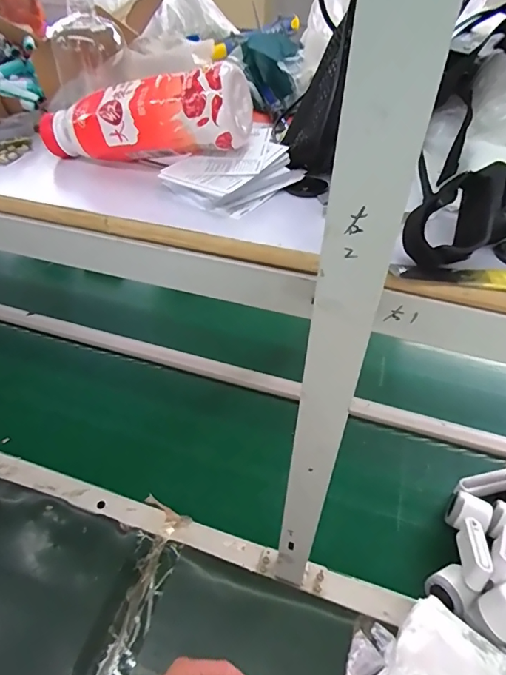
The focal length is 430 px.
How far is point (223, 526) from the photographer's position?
0.709m

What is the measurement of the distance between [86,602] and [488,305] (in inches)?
26.37

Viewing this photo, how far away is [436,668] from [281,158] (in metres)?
0.609

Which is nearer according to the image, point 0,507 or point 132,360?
point 0,507

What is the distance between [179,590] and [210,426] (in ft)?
0.967

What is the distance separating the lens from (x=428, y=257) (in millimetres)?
281

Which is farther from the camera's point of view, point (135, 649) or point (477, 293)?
point (135, 649)

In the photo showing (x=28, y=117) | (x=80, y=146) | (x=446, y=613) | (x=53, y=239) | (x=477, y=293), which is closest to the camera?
(x=477, y=293)

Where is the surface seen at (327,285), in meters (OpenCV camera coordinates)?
(0.046, -0.032, 0.266)

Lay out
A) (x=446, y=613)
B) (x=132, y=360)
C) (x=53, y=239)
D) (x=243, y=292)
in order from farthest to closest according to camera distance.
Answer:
(x=132, y=360) > (x=446, y=613) > (x=53, y=239) > (x=243, y=292)

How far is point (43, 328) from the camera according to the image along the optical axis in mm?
1034

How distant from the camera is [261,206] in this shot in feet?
1.188

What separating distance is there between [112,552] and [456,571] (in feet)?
1.697

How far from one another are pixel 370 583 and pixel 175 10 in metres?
0.912

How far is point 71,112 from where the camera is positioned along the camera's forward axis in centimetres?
39.4

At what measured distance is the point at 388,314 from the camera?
0.313m

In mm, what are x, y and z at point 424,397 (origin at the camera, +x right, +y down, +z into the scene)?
(374, 131, 933)

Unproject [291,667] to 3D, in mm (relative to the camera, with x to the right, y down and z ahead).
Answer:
(54, 458, 595)

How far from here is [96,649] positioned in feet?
1.934

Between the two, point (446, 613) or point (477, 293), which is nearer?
point (477, 293)

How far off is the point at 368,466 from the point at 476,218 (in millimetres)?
602

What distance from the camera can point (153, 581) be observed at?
2.088 feet

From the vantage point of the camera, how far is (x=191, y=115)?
34.7cm
